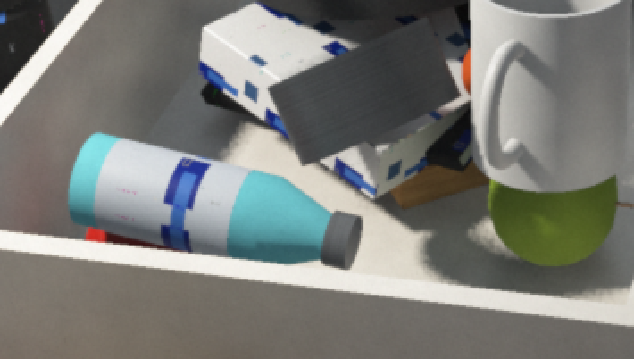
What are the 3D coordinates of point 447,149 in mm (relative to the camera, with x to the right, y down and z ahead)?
(78, -18, 1119)

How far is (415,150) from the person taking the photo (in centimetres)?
111.6

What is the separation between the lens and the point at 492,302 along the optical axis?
0.88m

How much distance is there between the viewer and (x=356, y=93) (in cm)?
99.9

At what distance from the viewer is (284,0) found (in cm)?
116.0

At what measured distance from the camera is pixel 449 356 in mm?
903

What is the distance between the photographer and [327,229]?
0.98m

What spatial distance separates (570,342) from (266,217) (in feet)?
0.61

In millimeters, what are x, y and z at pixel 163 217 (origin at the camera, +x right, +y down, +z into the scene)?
(-81, 20, 990)

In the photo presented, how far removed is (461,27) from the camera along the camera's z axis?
1191 millimetres

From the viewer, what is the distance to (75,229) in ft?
3.81

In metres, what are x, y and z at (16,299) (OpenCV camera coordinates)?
(-0.156, 0.062, 0.978)

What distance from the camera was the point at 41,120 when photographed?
1.10 metres
